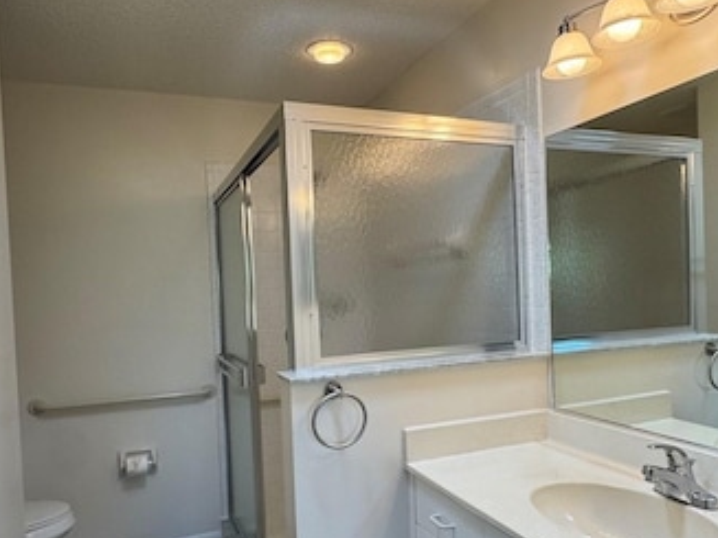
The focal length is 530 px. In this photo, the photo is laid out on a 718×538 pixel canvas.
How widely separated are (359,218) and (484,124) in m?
0.58

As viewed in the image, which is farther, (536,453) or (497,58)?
(497,58)

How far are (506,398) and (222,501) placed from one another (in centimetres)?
197

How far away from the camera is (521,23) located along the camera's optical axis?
78.3 inches

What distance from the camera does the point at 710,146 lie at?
143 centimetres

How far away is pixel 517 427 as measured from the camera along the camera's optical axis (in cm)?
180

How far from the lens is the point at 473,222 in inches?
76.9

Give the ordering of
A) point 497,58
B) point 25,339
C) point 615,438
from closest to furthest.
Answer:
1. point 615,438
2. point 497,58
3. point 25,339

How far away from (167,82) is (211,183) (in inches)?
22.0

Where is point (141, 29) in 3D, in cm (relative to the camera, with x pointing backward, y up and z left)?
(-229, 98, 91)

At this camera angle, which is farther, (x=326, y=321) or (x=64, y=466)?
(x=64, y=466)

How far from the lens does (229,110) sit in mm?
3107

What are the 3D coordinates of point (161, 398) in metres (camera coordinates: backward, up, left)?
(-2.88, -0.73, 1.09)

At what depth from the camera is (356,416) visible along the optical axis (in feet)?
5.23

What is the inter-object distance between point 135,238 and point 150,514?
59.7 inches

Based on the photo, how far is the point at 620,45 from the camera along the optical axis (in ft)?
5.06

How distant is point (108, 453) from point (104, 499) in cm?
24

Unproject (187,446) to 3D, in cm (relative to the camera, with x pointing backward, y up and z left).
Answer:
(-293, -102, 97)

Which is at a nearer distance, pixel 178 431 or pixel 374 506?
pixel 374 506

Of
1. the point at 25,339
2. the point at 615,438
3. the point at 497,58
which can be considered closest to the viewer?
the point at 615,438

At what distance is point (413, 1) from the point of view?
2.15 metres

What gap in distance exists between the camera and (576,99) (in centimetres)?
177

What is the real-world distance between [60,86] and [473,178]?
2.22 metres
